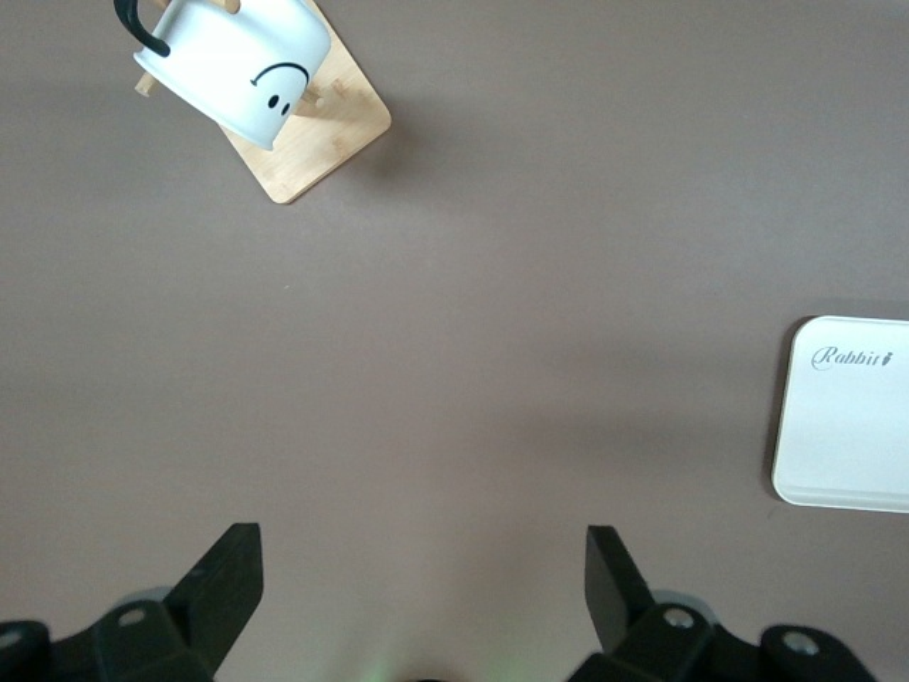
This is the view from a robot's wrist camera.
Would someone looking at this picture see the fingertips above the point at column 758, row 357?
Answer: No.
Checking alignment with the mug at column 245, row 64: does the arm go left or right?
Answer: Left, that's it.
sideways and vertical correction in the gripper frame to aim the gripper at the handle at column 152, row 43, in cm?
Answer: Move 16.5 centimeters left and 22.2 centimeters up.
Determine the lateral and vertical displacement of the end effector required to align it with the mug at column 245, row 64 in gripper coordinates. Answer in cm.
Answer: Move the gripper 12.0 centimeters left and 21.8 centimeters up.
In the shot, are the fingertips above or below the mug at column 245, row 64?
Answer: The fingertips appear below the mug at column 245, row 64 in the shot.
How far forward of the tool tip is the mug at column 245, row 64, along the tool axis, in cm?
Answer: Close to 18.7 centimeters.
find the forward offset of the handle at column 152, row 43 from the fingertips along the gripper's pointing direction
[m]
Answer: Estimated 0.168 meters.
